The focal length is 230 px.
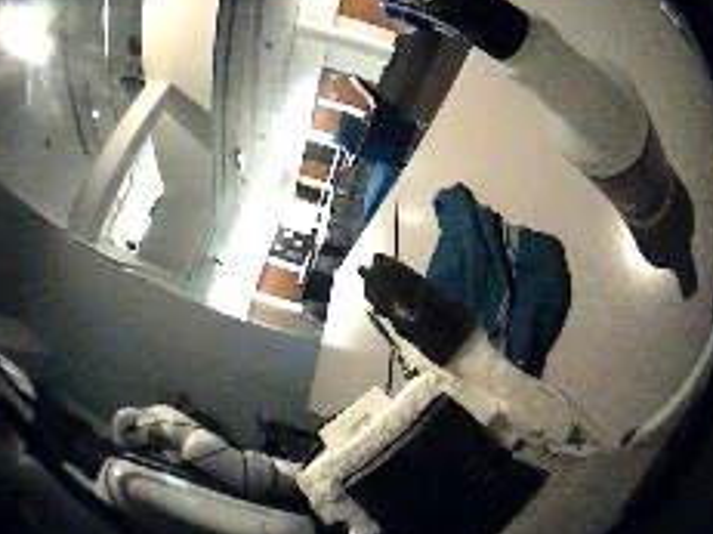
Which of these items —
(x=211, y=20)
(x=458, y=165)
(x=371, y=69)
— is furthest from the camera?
(x=371, y=69)

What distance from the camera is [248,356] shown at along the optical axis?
198.4 cm

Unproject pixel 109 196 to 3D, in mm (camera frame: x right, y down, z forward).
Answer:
(-2903, -715, 1701)

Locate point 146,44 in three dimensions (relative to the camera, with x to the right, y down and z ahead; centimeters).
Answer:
(-287.6, -306.1, 140.9)

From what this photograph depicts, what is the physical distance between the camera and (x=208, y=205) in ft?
10.527

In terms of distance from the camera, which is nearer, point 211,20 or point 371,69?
point 211,20

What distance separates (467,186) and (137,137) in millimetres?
3554

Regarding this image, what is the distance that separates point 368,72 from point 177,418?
621.6 cm

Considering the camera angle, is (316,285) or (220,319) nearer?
(220,319)

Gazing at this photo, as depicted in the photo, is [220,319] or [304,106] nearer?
[220,319]

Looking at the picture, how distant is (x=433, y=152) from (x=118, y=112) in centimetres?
480.2

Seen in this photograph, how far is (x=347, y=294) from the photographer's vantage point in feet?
3.775

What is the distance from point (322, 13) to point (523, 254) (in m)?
5.926

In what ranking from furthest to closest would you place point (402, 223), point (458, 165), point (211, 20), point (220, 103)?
point (220, 103)
point (211, 20)
point (402, 223)
point (458, 165)

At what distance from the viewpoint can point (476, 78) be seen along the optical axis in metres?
0.440

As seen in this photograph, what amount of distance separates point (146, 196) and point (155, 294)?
277.9cm

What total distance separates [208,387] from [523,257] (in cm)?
247.2

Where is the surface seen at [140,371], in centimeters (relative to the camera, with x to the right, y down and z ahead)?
(-198.5, 114.5, 157.9)

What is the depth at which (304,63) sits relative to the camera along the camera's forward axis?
12.919 feet

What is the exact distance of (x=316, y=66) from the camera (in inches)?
158.20

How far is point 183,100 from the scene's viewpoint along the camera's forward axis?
2283 millimetres

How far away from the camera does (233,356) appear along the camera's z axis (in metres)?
1.938

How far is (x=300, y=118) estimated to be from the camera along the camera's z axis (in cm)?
486.6
